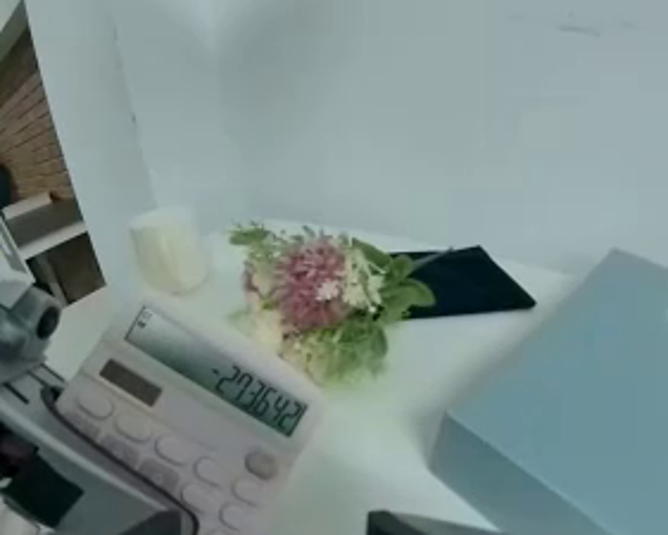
Operator: I want to know how far the calculator @ <198, 448> is from the camera.
Robot: About 12.0 centimeters.
Operator: I want to know how far pixel <393, 303> is from the camera.
Robot: About 30.0 centimeters.
Operator: I want to know how far pixel <74, 438> is from the camera.
Robot: About 9.7 centimeters.
Operator: I want to know how far pixel <124, 234> is from the camera.
Robot: About 71.8 centimeters.
Operator: I want to know how far pixel <300, 298> is from the camera.
Robot: About 25.2 centimeters.
Operator: I want to know how far pixel <103, 53> is from the camera.
Robot: About 51.2 centimeters.
